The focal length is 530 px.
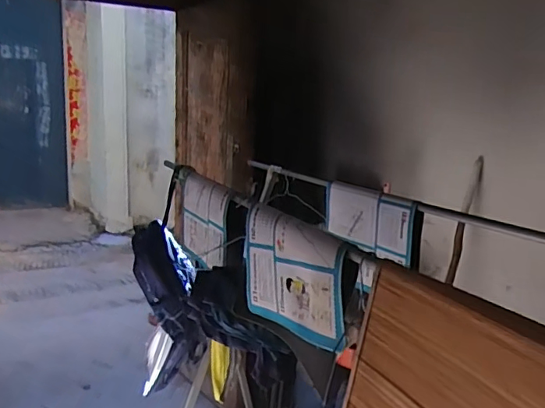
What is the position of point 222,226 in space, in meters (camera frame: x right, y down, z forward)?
(-0.137, 0.063, 1.432)

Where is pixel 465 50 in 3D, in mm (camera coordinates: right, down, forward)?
(690, -552, 1897)

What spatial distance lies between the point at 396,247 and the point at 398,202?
127 mm

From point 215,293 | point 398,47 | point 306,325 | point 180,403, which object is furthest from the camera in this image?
point 180,403

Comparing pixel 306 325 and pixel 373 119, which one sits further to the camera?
pixel 373 119

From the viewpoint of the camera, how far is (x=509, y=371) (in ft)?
2.00

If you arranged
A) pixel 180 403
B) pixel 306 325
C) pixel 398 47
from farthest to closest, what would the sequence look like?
pixel 180 403 > pixel 398 47 > pixel 306 325

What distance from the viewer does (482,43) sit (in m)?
1.84

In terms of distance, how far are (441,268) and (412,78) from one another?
2.553 ft

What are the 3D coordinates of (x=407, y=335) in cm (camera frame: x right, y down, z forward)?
(19.8, 19.4, 77.7)

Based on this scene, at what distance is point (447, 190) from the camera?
2.06 metres

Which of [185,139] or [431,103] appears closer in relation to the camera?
[431,103]

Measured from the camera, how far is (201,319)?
1.37 metres

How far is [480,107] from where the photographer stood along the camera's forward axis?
1911 mm

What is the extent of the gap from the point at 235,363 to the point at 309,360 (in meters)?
1.17

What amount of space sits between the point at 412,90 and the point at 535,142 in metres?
0.52

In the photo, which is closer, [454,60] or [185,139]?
[454,60]

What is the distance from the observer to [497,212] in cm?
193.5

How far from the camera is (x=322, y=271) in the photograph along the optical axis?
963mm

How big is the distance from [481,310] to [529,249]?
4.241ft

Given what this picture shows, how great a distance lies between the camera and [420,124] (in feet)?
7.04

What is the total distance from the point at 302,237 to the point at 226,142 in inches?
52.92

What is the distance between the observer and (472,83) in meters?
1.91
